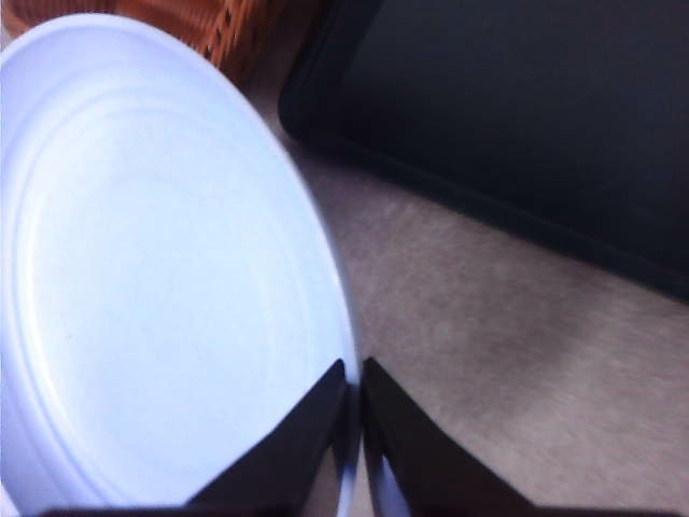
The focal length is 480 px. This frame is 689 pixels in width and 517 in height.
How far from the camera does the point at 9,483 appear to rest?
0.176m

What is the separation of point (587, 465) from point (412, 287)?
115mm

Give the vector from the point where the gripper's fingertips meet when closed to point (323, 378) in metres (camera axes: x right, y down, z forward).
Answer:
(-0.008, -0.003, -0.016)

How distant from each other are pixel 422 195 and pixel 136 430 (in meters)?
0.174

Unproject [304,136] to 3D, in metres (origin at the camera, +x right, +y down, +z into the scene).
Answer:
(-0.029, -0.073, 0.292)

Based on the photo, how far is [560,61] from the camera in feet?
0.804

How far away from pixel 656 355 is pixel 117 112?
23.5 cm

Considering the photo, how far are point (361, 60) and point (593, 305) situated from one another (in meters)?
0.184

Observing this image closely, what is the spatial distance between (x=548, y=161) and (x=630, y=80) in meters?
0.052

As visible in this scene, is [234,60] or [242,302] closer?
[242,302]

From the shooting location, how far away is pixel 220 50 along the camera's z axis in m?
0.252

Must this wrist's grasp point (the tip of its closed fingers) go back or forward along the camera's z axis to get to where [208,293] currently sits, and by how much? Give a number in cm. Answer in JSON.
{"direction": "forward", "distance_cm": 2.9}

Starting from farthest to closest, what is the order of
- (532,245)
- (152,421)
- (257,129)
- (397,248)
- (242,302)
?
(397,248) → (532,245) → (152,421) → (242,302) → (257,129)

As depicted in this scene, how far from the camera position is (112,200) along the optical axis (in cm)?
16.3

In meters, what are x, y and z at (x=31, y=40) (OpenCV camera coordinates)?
(-0.090, -0.061, 0.136)

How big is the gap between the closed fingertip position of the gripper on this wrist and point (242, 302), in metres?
0.044

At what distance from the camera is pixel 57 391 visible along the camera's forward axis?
18.9cm

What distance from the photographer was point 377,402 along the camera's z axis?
0.095 metres

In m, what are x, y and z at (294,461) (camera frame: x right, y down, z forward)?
(-0.009, 0.031, 0.075)

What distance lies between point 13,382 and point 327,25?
9.72 inches

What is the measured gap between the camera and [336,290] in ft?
0.352

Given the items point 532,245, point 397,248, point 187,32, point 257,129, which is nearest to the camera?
point 257,129

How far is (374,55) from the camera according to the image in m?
0.284

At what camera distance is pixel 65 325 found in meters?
0.185

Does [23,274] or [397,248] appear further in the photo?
[397,248]

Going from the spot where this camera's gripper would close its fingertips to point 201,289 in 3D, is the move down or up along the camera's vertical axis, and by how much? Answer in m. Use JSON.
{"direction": "up", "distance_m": 0.020}

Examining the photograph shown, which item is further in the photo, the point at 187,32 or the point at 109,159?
the point at 187,32
